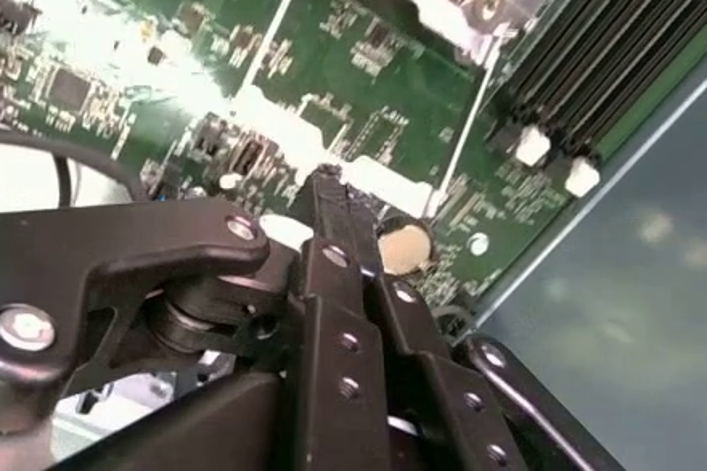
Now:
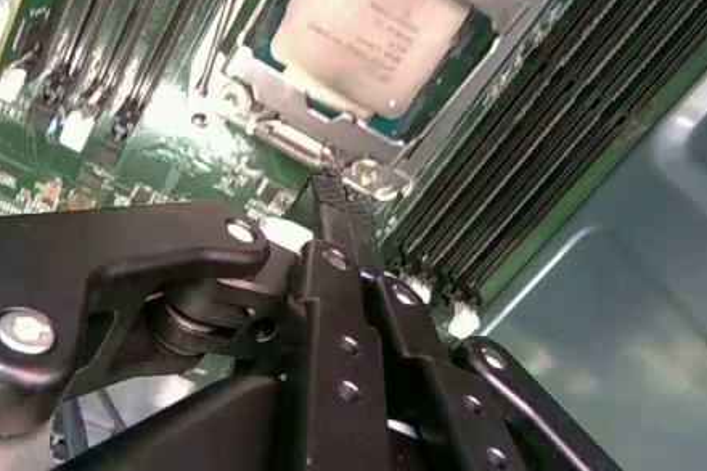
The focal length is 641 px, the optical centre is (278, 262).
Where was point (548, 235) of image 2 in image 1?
[673, 85]
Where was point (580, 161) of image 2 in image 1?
out of view
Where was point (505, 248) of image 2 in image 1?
[625, 100]
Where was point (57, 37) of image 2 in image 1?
out of view
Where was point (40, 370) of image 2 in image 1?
on the gripper
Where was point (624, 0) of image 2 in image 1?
out of view
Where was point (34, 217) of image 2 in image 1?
on the gripper
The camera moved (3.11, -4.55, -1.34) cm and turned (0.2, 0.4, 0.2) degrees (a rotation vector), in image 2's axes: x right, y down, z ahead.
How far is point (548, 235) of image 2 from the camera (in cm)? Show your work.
Match in image 1: (673, 85)
Lens distortion: small
Corrected for the turn = (673, 85) rotated by (-0.2, -0.4, -0.2) degrees = (666, 87)
Shift in y = 87 - 235 = -148 px
Pixels from centre = 87 - 262 = -175 px
Depth = (focal length · move down - pixels from centre · move ahead) / shift = (641 · (-4.55) - (-175) · (-1.34)) / (-148) = (-2916.55 - 234.5) / (-148) = -3151.05 / (-148) = 21.3 cm
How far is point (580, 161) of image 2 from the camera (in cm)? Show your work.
Match in image 1: out of view, so can't triangulate
Depth by eye ≈ 19.5 cm
